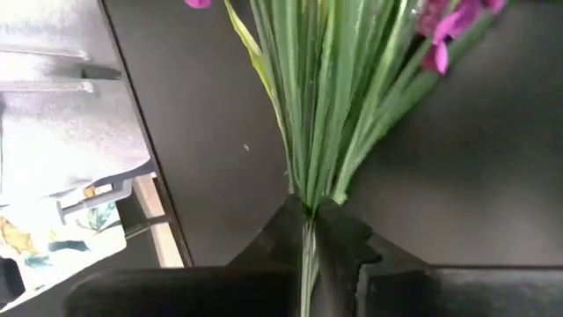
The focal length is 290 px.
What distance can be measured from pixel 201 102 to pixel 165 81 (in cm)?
3.7

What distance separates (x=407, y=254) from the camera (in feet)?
0.207

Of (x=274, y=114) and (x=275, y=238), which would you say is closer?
(x=275, y=238)

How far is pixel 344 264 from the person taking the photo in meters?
0.069

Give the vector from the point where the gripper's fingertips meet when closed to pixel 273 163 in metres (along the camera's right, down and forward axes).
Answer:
(-0.018, -0.015, 0.053)

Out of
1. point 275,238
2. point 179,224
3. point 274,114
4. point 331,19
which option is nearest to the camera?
point 275,238

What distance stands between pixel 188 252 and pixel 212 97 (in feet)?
0.439

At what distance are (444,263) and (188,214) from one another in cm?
17.6

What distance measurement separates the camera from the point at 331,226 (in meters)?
0.079

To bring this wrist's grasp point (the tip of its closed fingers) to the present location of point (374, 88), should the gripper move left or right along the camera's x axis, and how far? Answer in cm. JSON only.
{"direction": "right", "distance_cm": 2.3}

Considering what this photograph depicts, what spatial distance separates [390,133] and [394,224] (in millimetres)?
42

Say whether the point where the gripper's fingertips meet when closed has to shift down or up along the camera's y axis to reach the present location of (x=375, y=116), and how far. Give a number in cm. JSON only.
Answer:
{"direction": "up", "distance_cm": 3.5}

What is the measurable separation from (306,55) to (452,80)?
0.056 metres

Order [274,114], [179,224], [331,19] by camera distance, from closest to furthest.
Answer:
[331,19], [274,114], [179,224]

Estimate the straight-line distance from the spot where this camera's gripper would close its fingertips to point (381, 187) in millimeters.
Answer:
39

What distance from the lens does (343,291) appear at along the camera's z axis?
0.071 metres

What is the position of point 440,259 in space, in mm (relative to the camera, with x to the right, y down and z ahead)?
(66, 44, 122)

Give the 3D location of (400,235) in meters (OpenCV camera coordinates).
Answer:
(0.052, 0.035, 0.129)

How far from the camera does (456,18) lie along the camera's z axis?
0.321 feet

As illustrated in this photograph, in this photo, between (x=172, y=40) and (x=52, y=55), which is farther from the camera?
(x=52, y=55)

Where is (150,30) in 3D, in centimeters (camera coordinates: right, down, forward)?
(-9.4, -8.8, 19.6)

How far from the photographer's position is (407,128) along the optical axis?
11.7 cm

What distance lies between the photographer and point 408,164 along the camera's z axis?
0.120m

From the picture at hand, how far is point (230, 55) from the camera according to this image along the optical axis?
16.2cm

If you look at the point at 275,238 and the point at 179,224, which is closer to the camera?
the point at 275,238

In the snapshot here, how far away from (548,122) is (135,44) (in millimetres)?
241

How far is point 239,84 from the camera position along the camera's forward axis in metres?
0.163
